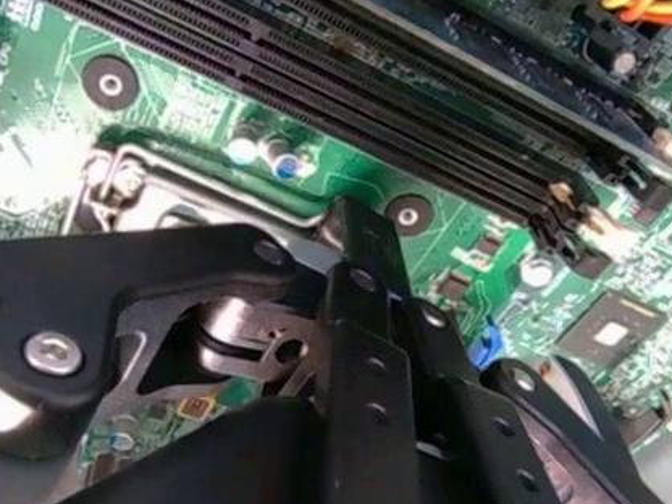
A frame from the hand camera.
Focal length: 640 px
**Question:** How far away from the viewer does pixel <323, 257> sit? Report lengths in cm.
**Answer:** 13.1cm

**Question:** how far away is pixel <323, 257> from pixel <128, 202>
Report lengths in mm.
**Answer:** 51mm

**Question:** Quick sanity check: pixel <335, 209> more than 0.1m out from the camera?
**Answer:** yes

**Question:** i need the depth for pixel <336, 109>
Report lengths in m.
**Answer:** 0.136m

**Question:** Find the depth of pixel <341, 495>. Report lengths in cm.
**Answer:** 6.8cm

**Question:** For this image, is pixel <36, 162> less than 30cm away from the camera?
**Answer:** yes

